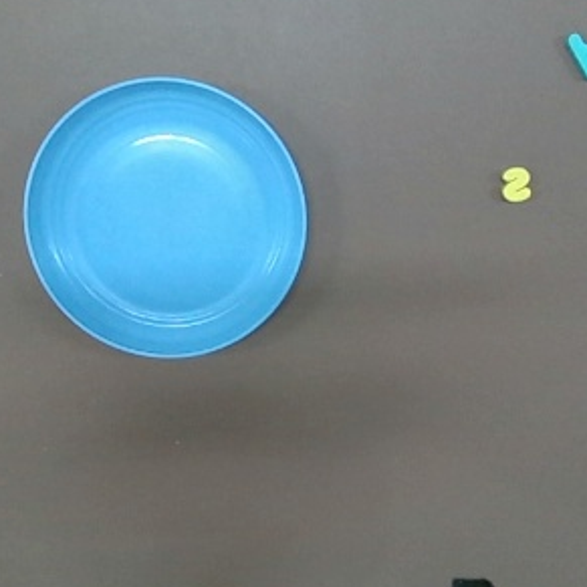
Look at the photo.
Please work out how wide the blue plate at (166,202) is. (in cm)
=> 19.7 cm
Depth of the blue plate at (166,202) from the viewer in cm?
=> 56.1 cm
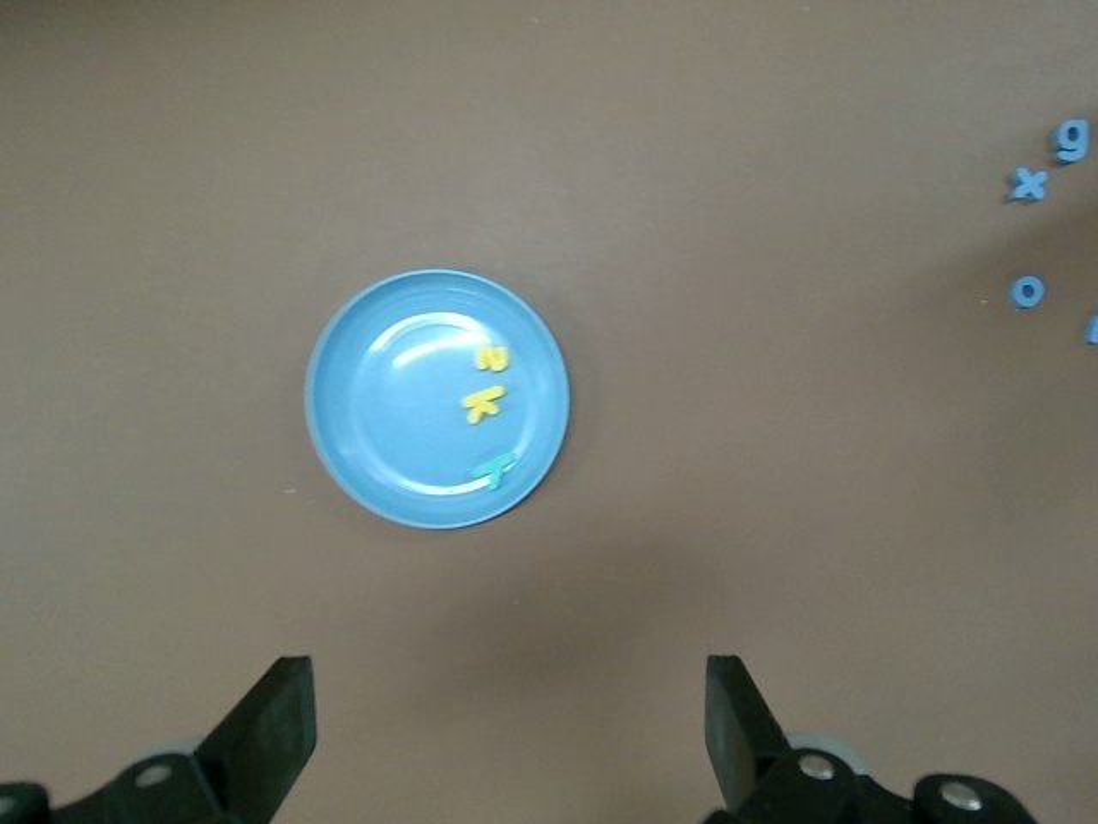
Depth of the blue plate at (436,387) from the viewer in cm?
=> 52.3 cm
